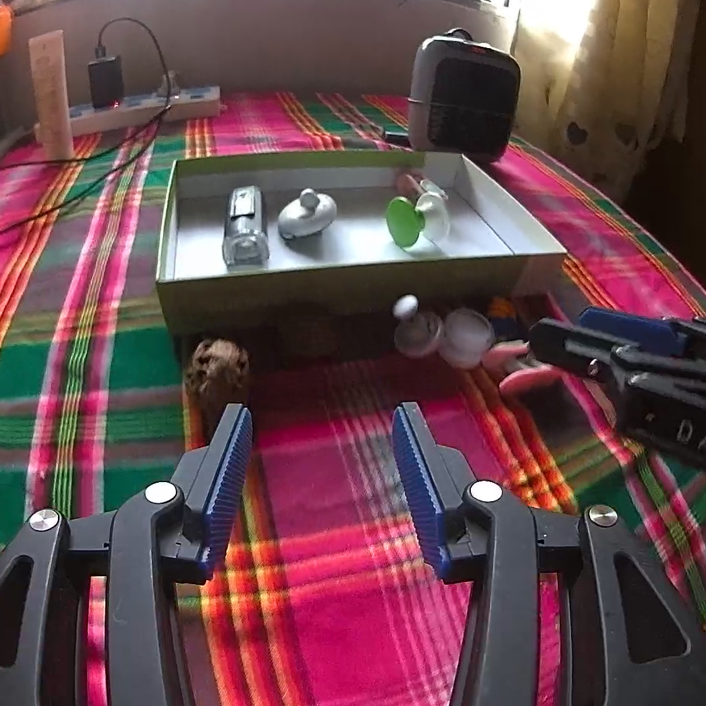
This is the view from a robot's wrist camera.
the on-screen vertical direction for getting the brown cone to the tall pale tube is up
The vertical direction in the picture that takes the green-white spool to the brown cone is down.
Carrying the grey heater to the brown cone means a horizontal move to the left in the frame.
